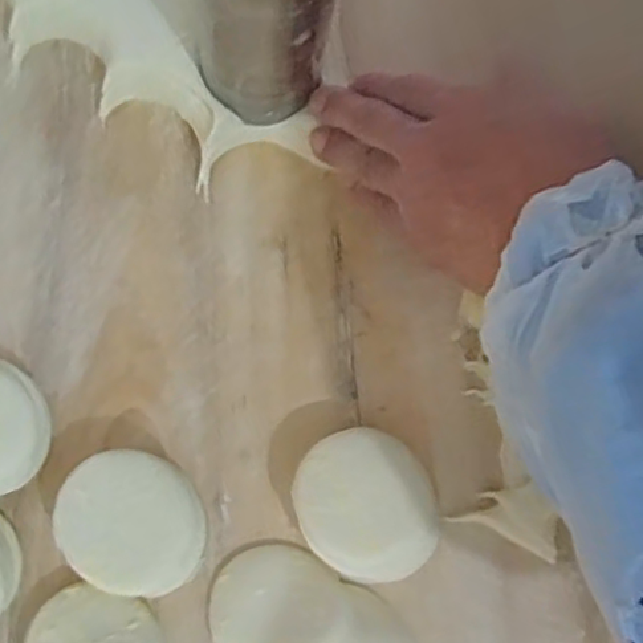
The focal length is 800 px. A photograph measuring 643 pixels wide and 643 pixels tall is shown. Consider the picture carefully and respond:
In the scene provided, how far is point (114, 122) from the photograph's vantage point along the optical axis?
42.2 cm

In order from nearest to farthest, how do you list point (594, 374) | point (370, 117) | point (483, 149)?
point (594, 374) < point (483, 149) < point (370, 117)

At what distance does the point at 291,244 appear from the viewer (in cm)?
41.8

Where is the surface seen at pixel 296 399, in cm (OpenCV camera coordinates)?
(-1.3, 3.9, 39.4)

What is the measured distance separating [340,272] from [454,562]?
0.153 m

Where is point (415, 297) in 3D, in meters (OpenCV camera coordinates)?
(0.047, -0.012, 0.426)

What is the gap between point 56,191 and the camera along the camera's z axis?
1.333 feet

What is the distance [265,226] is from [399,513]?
161 millimetres

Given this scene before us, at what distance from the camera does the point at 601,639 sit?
0.383 meters

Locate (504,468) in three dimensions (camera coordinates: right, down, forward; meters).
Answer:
(0.086, 0.071, 0.390)

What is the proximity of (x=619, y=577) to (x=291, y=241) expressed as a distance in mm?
235

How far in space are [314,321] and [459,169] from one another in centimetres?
11.2

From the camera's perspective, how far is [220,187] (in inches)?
16.52

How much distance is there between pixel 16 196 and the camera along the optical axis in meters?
0.402

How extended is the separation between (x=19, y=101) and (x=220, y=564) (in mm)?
262

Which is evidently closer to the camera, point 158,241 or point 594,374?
point 594,374

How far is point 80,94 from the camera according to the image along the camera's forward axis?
423mm

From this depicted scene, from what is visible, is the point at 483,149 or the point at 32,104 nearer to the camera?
the point at 483,149

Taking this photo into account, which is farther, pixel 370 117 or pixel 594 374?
pixel 370 117

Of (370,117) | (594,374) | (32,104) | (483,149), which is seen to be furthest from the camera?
(32,104)

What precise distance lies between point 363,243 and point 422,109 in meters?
0.086

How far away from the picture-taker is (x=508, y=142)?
0.329 metres

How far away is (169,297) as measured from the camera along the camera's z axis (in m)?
0.399
